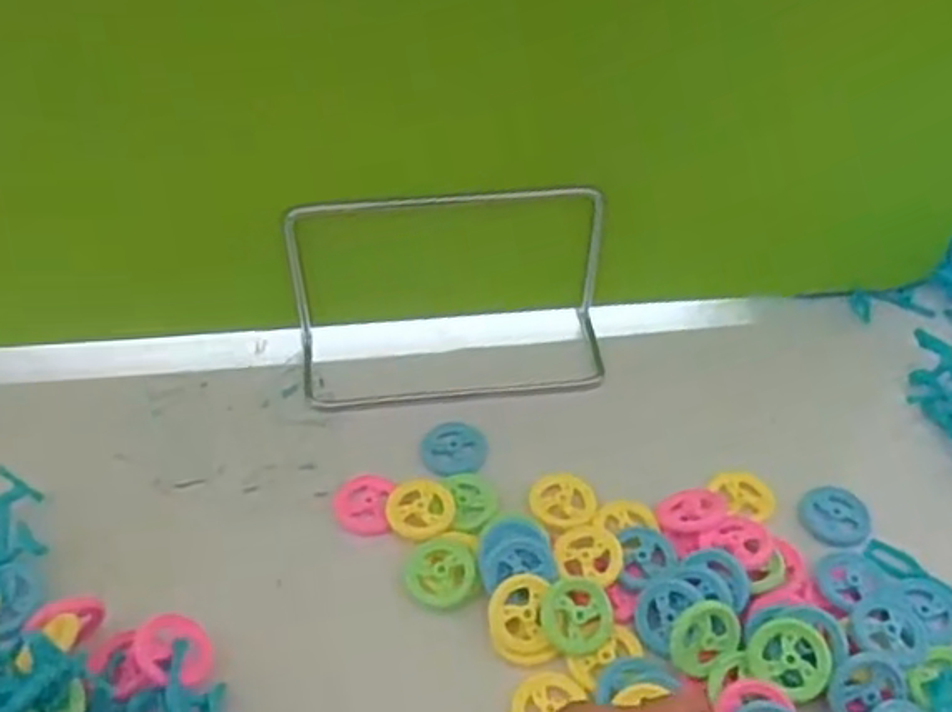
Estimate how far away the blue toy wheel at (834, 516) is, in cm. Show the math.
Edge pixels: (798, 515), (870, 515)
True size ≈ 3.2 cm
Size in the image = 870 - 798 = 72 px
Focal length ≈ 960 px
Distance from the camera = focal length · true size / size in the image = 960 · 3.2 / 72 = 42.7 cm
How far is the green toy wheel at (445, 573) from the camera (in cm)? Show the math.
Edge pixels: (403, 573), (477, 573)
True size ≈ 3.1 cm
Size in the image = 477 - 403 = 74 px
Distance from the camera = focal length · true size / size in the image = 960 · 3.1 / 74 = 40.2 cm
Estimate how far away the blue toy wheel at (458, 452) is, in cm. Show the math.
Edge pixels: (419, 449), (489, 449)
True size ≈ 3.3 cm
Size in the image = 489 - 419 = 70 px
Distance from the camera = focal length · true size / size in the image = 960 · 3.3 / 70 = 45.3 cm
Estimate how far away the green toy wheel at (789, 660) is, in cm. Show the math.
Edge pixels: (744, 660), (833, 660)
True size ≈ 3.3 cm
Size in the image = 833 - 744 = 89 px
Distance from the camera = focal length · true size / size in the image = 960 · 3.3 / 89 = 35.6 cm
